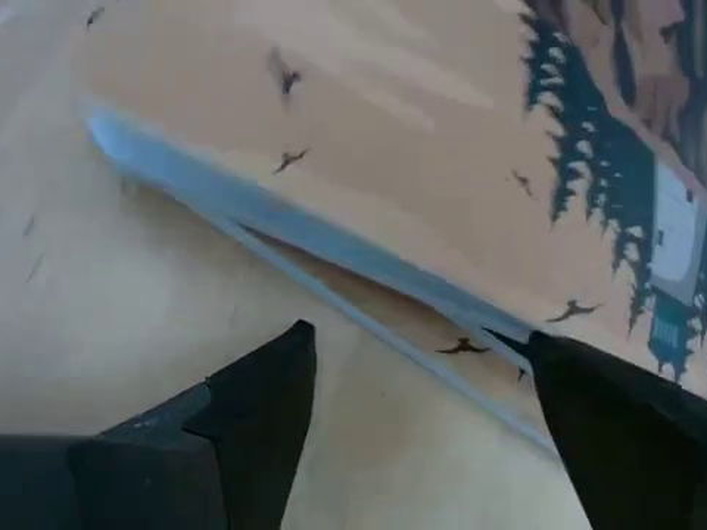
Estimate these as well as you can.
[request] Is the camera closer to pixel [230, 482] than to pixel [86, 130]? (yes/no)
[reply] yes
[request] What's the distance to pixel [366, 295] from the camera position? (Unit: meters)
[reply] 0.110
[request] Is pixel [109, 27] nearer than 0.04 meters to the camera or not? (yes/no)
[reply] no
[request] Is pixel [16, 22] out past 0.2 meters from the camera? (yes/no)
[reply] no
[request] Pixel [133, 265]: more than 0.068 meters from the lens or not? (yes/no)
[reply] yes
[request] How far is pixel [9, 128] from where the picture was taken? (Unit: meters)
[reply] 0.095
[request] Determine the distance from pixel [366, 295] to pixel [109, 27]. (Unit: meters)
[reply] 0.080
